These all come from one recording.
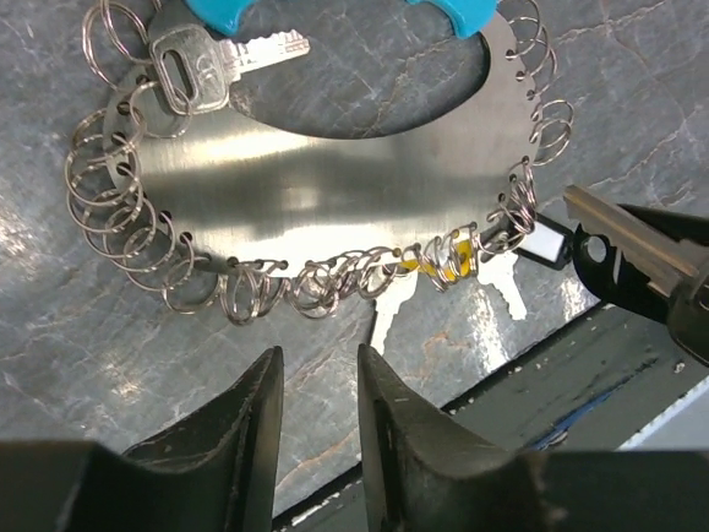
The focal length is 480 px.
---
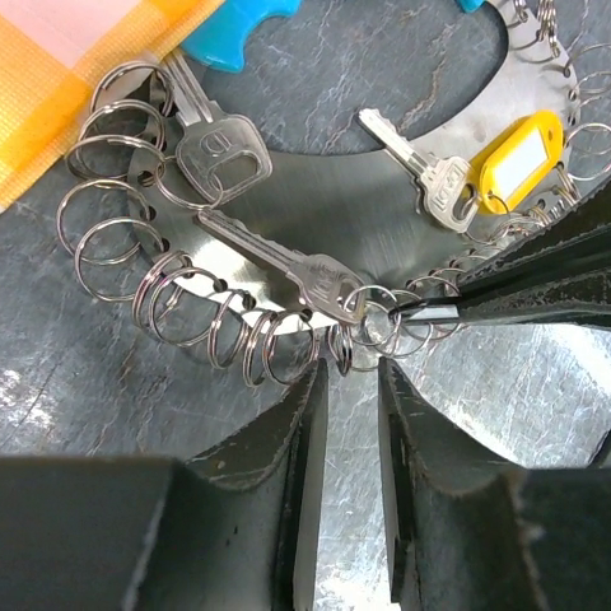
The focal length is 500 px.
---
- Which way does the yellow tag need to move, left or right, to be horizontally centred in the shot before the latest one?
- Left
